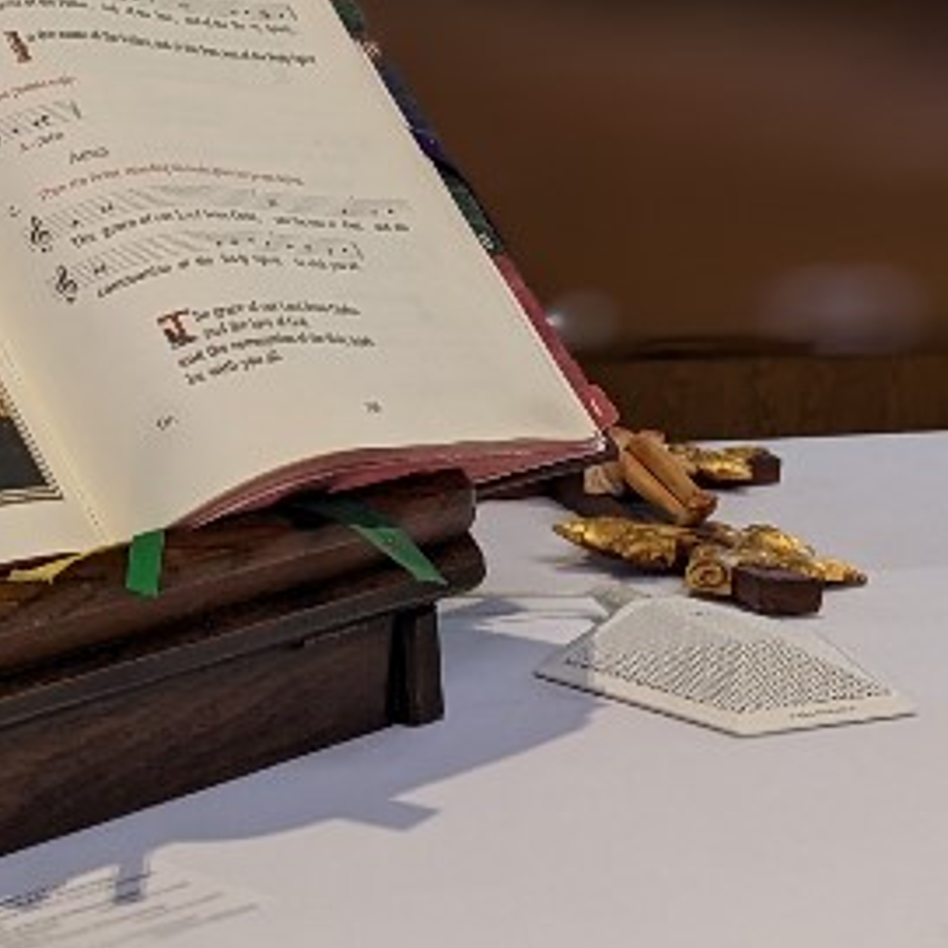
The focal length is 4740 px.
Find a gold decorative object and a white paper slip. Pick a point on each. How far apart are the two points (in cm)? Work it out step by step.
Gold decorative object: at (704, 550), depth ≈ 170.3 cm
White paper slip: at (75, 921), depth ≈ 128.2 cm
Difference across the image ≈ 24.3 cm
Depth difference = 170.3 − 128.2 = 42.1 cm
Straight-line distance = √(difference across the image² + depth difference²) = √(24.3² + 42.1²) = 48.6 cm
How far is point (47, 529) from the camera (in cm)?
132.0
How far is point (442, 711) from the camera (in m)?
1.494
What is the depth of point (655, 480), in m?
1.800
